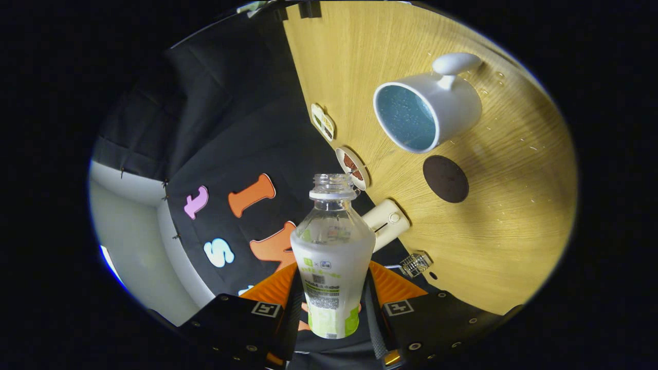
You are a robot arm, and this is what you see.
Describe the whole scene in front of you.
My gripper's two fingers are on either side of a bottle with a screw-thread neck and no cap. On one side is a light wood-grain surface with a white mug that is blue inside, a dark round disc and a few small items along its edge. On the other side, colourful letter shapes in orange, pink and pale blue are set against a black background.

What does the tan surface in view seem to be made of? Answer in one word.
Wood

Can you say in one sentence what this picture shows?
A clear bottle with a green and white label is between my gripper's orange-ridged fingers, with a mug, a dark round disc and some colourful letters around it.

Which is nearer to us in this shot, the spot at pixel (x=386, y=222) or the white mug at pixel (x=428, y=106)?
The white mug.

